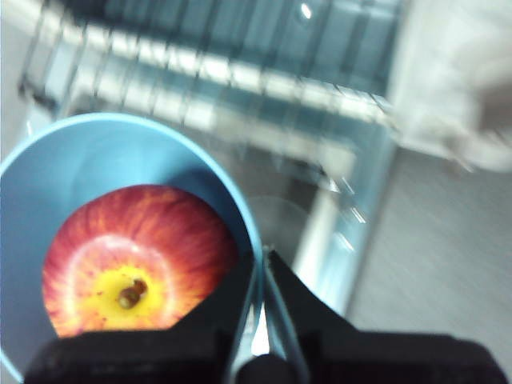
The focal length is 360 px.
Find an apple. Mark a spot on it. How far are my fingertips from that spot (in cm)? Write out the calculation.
Where the fingertips would meet: at (262, 260), depth: about 13.4 cm
Apple: at (138, 256), depth: about 12.6 cm
Forward = object depth - fingertip depth = 12.6 - 13.4 = -0.8 cm
Right of the fingertips: about -4.3 cm
Down from the fingertips: about -0.3 cm
Straight-line distance = sqrt(forward^2 + right^2 + down^2) = sqrt((-0.8)^2 + (-4.3)^2 + (-0.3)^2) = 4.4 cm
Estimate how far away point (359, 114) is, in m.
0.234
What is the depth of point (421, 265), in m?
0.253
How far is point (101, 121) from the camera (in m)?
0.133
